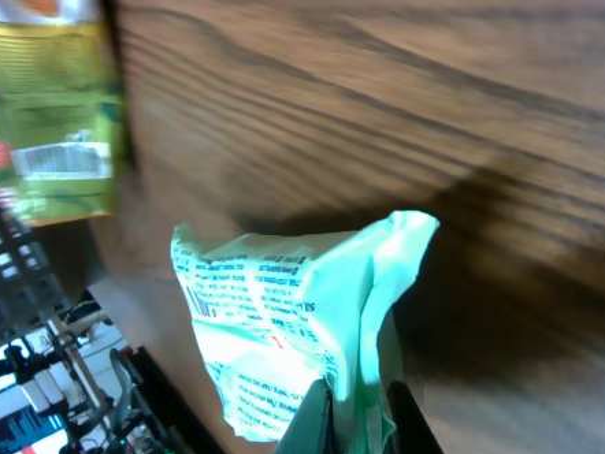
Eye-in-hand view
(1) Does nudging the green packet near <29, 79> on its left side, as the camera sees it, move it closer or farther, relative to the pale teal plastic packet near <273, 289>?
(A) closer
(B) farther
Solution: (A) closer
(2) Which word wrongly describes where the barcode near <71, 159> is relative to the pale teal plastic packet near <273, 289>, right or left?
(A) right
(B) left
Solution: (A) right
(3) Pushing it away from the image centre, which direction does the barcode go: left or right?
(A) right
(B) left
Solution: (B) left
(4) If they were exactly equal in size, which would fill more of the frame: the pale teal plastic packet near <273, 289> or the barcode?
(A) the barcode
(B) the pale teal plastic packet
Solution: (B) the pale teal plastic packet
(5) Suppose the wrist-camera picture is spun 180 degrees. Of the green packet near <29, 79> or the pale teal plastic packet near <273, 289>, which ends up closer to the image's top?
(A) the pale teal plastic packet
(B) the green packet
Solution: (A) the pale teal plastic packet
